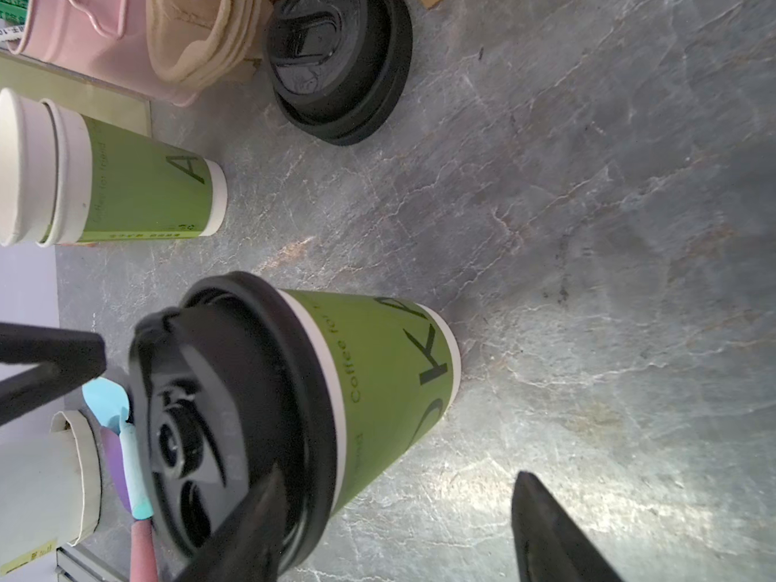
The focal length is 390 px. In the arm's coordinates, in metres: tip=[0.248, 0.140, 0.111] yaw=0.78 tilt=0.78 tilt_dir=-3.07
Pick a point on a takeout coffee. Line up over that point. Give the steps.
Takeout coffee: pixel (377, 383)
Going straight down, the gripper lands at: (528, 394)
Offset right in the picture ≈ -0.023 m
Offset up in the picture ≈ 0.018 m
Picture right, in the arm's axes = (cos(yaw), sin(yaw)) = (cos(0.78), sin(0.78)) = (0.711, 0.703)
Picture up, in the arm's axes = (-sin(yaw), cos(yaw)) = (-0.703, 0.711)
Move = offset right × picture right + offset up × picture up = -0.023 × (0.711, 0.703) + 0.018 × (-0.703, 0.711) = (-0.029, -0.003) m
New position = tip + move = (0.248, 0.140) + (-0.029, -0.003) = (0.219, 0.137) m
Length of the move = √((-0.029)² + (-0.003)²) = 0.029 m
Lined up before moving (within 0.02 m)? 0.029 ≥ 0.02, so no
